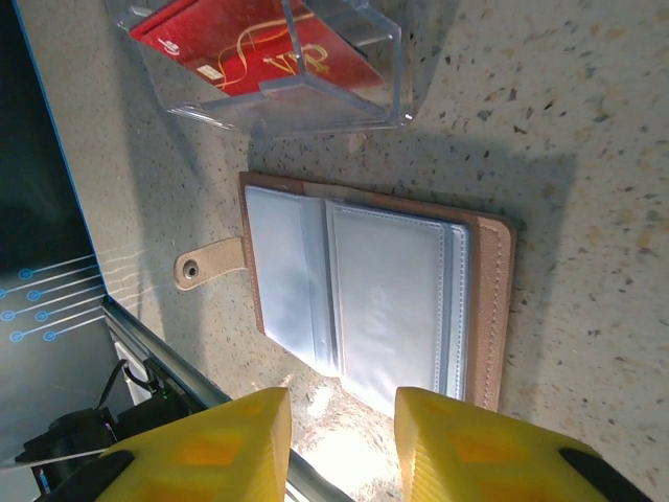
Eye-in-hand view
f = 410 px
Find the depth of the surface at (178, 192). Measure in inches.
12.4 in
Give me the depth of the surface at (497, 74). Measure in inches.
4.6 in
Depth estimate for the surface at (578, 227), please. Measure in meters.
0.115 m
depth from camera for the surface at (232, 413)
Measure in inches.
3.0 in
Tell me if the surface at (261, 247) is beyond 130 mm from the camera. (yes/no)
Yes
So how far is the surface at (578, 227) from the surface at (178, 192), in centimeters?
27.9 cm
